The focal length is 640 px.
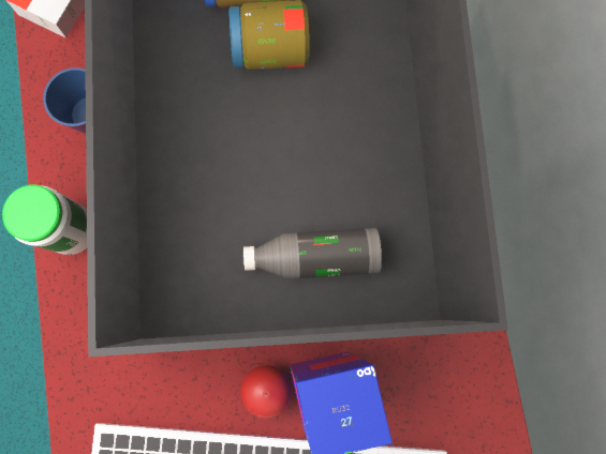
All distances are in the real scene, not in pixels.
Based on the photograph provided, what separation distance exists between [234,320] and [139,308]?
0.403 ft

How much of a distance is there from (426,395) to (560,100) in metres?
0.52

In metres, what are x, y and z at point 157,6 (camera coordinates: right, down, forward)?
(-0.205, -0.310, 0.884)

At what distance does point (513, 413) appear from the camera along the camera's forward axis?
0.84 m

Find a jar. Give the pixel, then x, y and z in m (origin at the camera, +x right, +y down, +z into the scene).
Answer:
(269,34), at (-0.042, -0.243, 0.799)

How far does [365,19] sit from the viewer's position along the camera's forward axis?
35.30 inches

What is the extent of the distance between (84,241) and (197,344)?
0.28 m

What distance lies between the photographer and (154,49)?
875 millimetres

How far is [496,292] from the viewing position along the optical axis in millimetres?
636

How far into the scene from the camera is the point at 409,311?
847 millimetres

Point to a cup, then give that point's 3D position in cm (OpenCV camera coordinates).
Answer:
(67, 99), at (-31.3, -17.0, 83.5)

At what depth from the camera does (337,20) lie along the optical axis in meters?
0.89

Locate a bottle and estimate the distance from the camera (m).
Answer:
(318, 254), 0.793 m

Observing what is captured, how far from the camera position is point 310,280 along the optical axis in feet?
2.77

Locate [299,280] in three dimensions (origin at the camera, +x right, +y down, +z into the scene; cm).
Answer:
(-0.5, 6.9, 84.5)

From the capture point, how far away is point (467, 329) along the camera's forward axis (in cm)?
63.1
